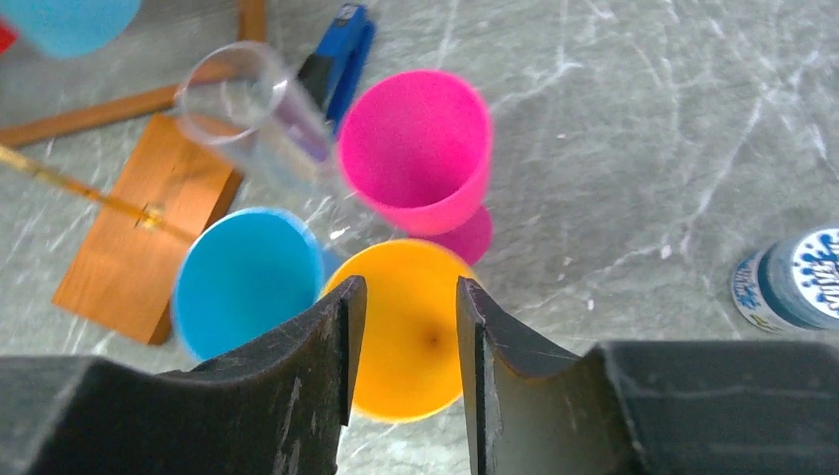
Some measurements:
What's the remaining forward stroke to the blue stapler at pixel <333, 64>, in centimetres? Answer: 29.0
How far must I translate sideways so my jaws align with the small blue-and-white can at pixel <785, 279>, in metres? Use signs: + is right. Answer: 0.232
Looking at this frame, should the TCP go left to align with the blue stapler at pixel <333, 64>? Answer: Yes
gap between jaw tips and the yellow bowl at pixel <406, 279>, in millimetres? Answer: 88
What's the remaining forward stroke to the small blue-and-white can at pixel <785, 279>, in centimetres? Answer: 7.1
